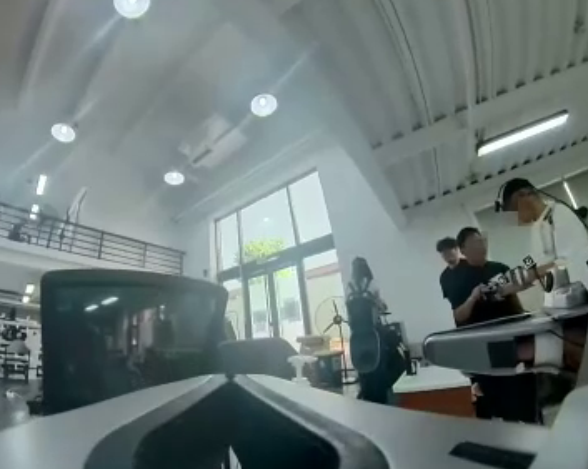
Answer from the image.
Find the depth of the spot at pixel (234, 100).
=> Approximately 4.96 metres.
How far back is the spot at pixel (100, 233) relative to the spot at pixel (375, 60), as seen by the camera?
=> Depth difference is 3.14 metres.
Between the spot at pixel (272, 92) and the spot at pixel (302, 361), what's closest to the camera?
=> The spot at pixel (302, 361).
